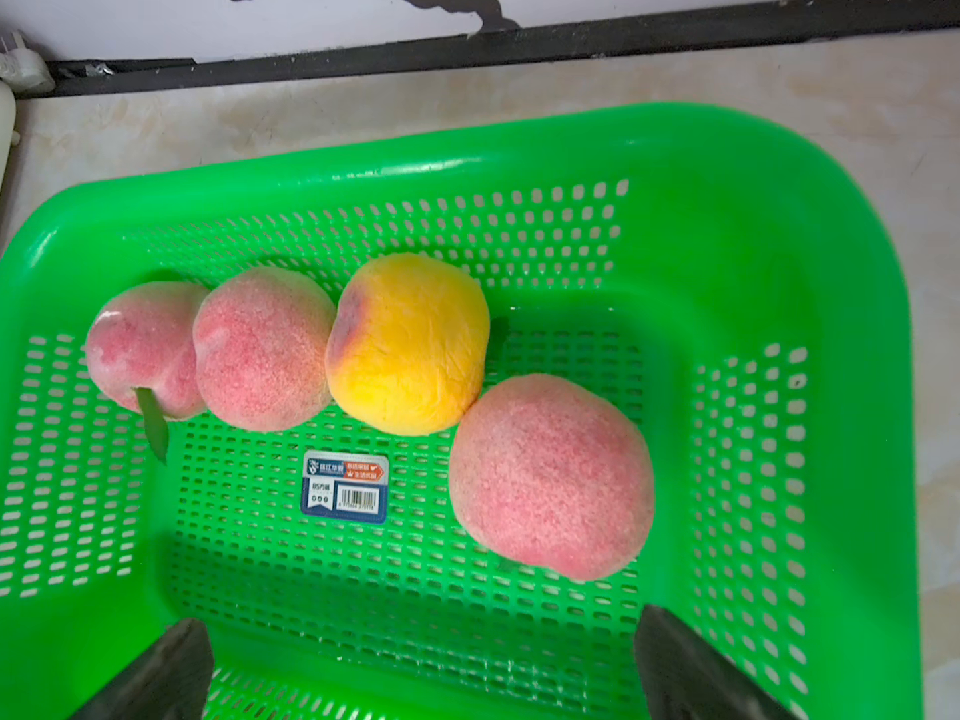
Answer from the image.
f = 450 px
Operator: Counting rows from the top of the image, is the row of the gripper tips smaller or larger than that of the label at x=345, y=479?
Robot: larger
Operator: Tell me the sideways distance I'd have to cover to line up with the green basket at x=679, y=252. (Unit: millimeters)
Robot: right 97
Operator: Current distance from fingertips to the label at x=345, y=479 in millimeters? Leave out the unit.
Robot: 171
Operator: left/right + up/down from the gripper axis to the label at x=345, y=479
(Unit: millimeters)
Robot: left 47, down 73
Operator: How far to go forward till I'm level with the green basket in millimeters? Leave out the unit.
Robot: 114
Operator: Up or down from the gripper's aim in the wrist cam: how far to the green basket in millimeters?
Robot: up 54
